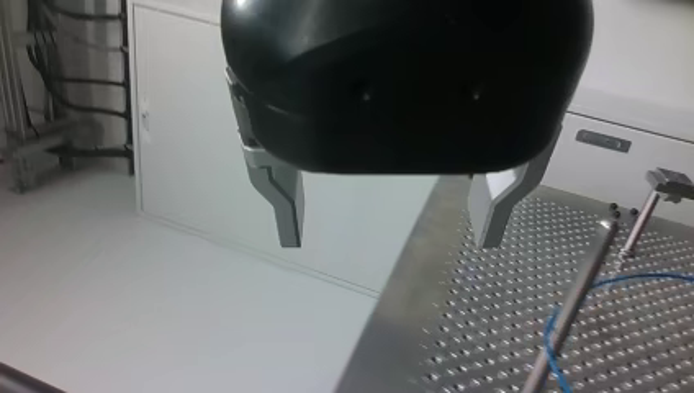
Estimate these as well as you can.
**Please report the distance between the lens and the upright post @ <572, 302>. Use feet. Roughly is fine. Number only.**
1

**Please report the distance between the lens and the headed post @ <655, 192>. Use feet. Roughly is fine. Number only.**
2

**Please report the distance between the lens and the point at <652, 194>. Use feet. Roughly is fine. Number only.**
2

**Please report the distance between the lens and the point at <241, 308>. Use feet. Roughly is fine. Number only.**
5

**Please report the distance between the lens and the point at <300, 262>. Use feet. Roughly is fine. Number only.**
5

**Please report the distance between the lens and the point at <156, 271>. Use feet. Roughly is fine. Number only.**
5

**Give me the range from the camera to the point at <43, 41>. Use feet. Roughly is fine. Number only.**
5

